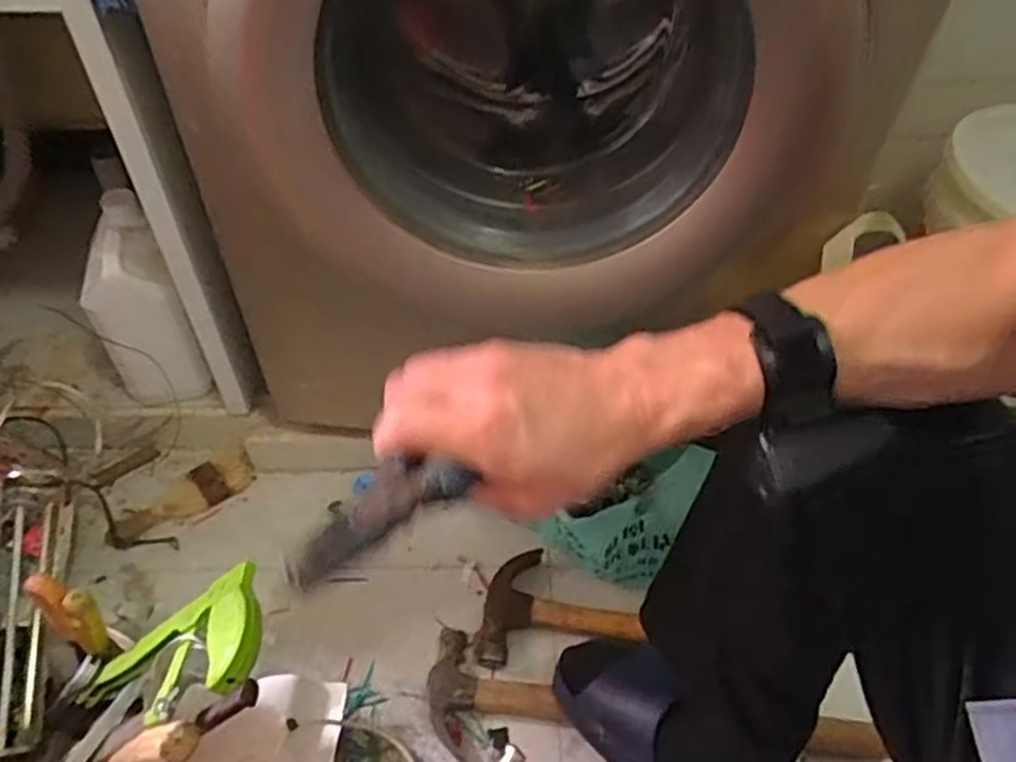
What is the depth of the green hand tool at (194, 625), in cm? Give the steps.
Opposite edges: (80, 701), (255, 568)
Real span parallel to the image plane ~ 17.3 cm
Span in the image = sqrt((255 - 80)**2 + (701 - 568)**2) = 220 px
Focal length ~ 740 px
Distance = focal length * real span / span in the image = 740 * 17.3 / 220 = 58.2 cm
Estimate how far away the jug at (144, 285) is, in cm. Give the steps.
Opposite edges: (102, 194), (188, 401)
Real span parallel to the image plane ~ 26.8 cm
Span in the image = sqrt((188 - 102)**2 + (401 - 194)**2) = 224 px
Distance = focal length * real span / span in the image = 740 * 26.8 / 224 = 88.5 cm
